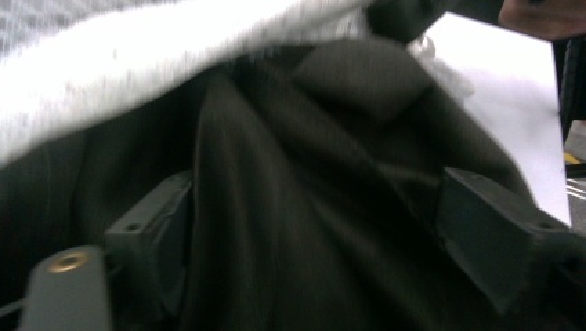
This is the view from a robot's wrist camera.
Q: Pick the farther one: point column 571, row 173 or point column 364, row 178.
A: point column 571, row 173
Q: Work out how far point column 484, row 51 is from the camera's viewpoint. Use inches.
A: 12.2
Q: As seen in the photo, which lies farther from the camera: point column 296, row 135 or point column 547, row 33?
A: point column 547, row 33
